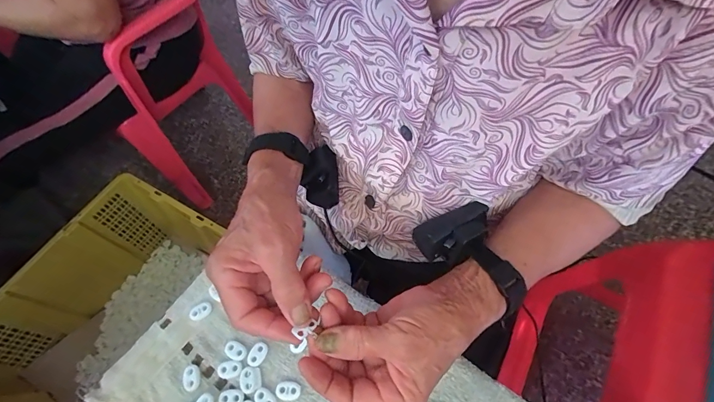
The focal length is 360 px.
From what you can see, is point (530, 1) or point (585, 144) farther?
point (585, 144)

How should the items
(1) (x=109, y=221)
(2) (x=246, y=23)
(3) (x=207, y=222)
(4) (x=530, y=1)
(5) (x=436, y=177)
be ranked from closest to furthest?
1. (4) (x=530, y=1)
2. (5) (x=436, y=177)
3. (2) (x=246, y=23)
4. (3) (x=207, y=222)
5. (1) (x=109, y=221)

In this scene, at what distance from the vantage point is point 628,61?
0.668ft

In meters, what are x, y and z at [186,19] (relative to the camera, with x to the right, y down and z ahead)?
(-0.356, -0.377, 0.720)

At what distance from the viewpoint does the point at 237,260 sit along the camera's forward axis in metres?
0.261

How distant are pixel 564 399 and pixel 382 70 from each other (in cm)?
81.8

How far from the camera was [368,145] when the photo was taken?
1.134ft

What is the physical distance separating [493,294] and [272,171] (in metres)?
0.209

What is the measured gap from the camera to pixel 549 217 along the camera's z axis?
332mm

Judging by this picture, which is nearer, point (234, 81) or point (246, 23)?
point (246, 23)

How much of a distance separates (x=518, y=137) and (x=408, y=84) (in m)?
0.090

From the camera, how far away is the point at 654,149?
0.261m

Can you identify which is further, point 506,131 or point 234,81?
point 234,81

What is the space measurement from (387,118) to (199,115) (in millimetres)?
1030

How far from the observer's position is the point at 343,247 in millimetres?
455

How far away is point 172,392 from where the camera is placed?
1.093 feet

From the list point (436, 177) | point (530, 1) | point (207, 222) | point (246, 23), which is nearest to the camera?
point (530, 1)

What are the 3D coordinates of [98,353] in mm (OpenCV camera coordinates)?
(-580, 340, 781)

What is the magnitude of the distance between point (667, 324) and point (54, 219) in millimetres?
1354

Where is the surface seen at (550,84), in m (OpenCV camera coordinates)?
(0.124, -0.075, 0.233)

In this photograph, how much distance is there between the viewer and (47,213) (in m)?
0.971

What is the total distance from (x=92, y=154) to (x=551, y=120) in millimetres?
1176

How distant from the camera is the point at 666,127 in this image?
0.775 feet
